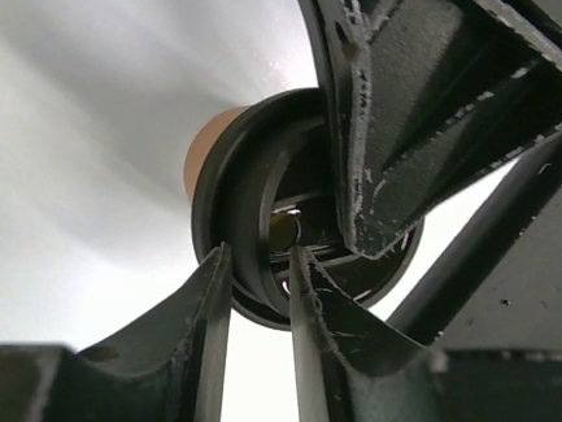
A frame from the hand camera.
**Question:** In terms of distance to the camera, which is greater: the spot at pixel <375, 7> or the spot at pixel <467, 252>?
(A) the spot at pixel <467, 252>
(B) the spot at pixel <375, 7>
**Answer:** A

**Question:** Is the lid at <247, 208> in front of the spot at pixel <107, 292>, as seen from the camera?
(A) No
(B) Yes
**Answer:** B

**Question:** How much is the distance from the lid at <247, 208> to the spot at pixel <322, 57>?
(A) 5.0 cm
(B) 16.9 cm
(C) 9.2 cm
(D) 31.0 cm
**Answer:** A

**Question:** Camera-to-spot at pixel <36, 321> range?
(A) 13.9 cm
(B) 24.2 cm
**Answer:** B

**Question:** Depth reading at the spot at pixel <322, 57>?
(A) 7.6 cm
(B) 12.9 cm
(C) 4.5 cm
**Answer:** B

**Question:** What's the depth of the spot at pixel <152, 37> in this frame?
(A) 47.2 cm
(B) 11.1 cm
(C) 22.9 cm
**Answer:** C

